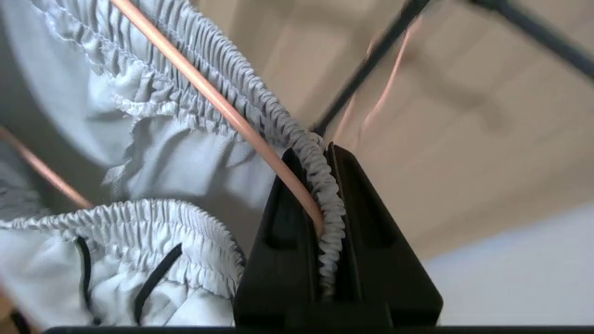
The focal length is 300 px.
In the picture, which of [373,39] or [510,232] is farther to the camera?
[510,232]

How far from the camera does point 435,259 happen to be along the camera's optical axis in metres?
1.11

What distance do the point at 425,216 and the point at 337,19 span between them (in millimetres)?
765

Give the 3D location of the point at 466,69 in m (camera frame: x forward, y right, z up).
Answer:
(0.680, 0.381, 0.228)

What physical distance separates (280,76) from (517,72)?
0.54 m

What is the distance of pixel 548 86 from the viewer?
678mm

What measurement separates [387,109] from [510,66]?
27.9cm

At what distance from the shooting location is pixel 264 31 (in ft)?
2.17

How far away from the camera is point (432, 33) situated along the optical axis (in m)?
0.62

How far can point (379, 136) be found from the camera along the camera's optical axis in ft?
2.94

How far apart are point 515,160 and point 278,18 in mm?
694

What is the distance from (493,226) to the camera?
92.9 cm

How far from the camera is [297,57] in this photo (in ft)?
2.33

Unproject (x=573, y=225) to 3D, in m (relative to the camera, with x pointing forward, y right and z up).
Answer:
(0.795, 0.726, -0.148)

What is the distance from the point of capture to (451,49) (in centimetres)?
64.8

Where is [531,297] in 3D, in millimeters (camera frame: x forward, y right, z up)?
(884, 685, -374)

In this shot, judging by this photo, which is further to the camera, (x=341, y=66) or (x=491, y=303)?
(x=491, y=303)

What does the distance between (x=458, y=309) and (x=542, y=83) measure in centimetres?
81.0

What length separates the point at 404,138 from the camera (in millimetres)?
886

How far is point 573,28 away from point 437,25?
241mm
